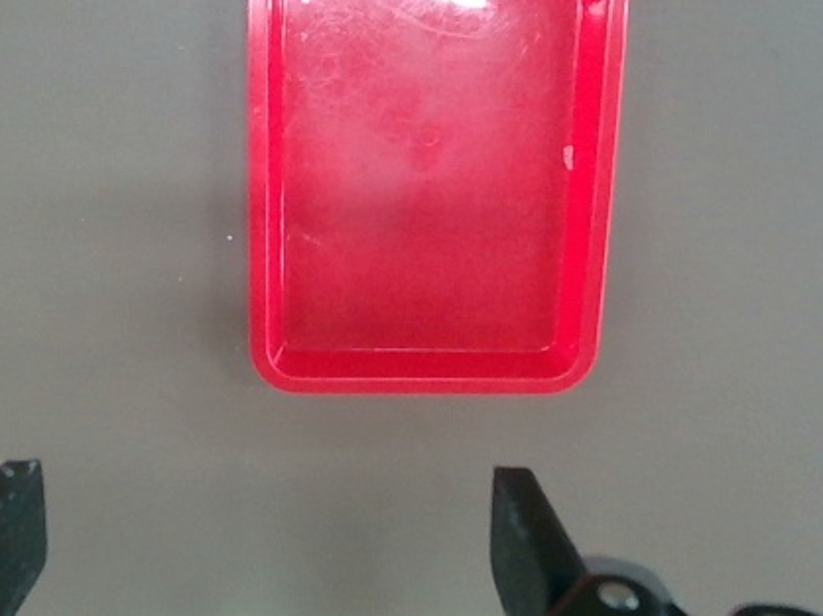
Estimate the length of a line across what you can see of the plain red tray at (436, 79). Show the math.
Real span ≈ 26.3 cm
Opposite edges: (251, 165), (613, 165)
Span in the image = 613 - 251 = 362 px
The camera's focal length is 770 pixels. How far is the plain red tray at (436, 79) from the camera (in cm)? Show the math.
Depth = focal length * real span / span in the image = 770 * 26.3 / 362 = 55.9 cm
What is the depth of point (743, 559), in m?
0.646
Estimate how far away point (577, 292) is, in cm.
57.7
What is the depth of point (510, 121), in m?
0.569
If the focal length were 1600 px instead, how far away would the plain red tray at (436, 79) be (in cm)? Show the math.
Depth = focal length * real span / span in the image = 1600 * 26.3 / 362 = 116.2 cm
